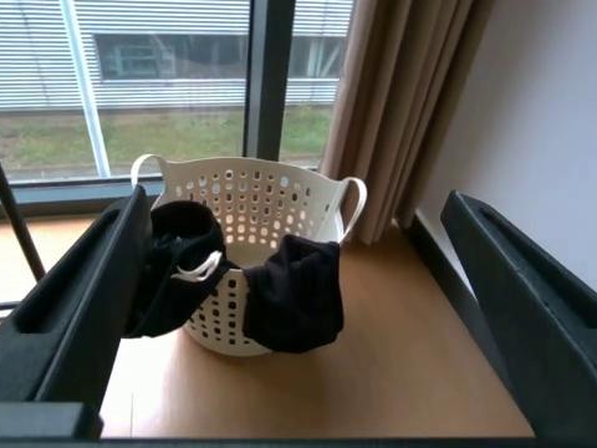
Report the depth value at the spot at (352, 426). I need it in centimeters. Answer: About 82.9 centimeters from the camera.
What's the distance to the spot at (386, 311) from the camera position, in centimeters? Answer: Approximately 107.0 centimeters.
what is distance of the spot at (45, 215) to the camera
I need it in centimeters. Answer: Roughly 115.8 centimeters from the viewpoint.
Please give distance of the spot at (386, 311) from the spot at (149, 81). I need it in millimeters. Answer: roughly 891 millimeters
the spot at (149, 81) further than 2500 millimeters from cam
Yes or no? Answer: No
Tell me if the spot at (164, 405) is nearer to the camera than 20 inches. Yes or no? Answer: No
